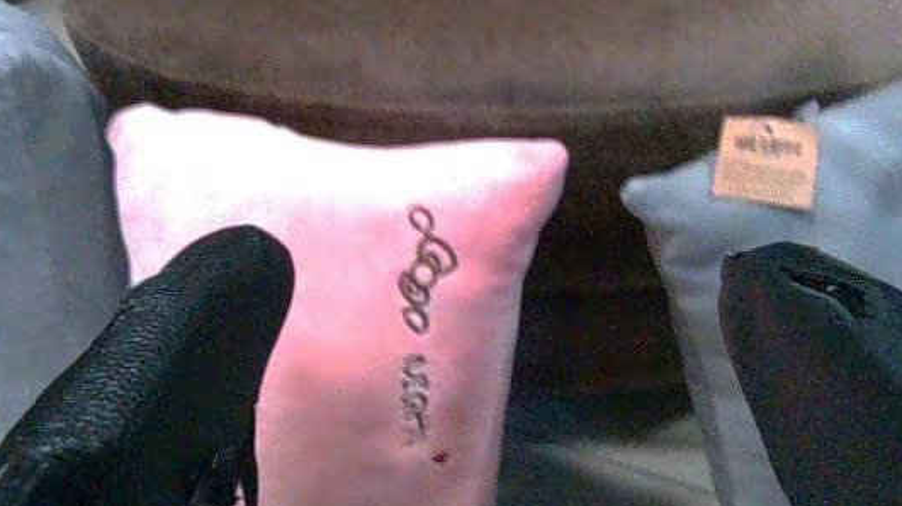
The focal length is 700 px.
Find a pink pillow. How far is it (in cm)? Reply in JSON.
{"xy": [411, 241], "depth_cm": 34.4}
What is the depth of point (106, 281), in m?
0.517
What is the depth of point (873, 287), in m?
0.078
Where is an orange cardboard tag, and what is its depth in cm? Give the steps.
Location: (766, 165)
Endpoints: (720, 153), (815, 167)
Size in pixels = sqrt((815 - 720)^2 + (167 - 153)^2) = 96 px
True size ≈ 4.2 cm
Depth = focal length * true size / size in pixels = 700 * 4.2 / 96 = 30.6 cm
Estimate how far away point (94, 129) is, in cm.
49.7
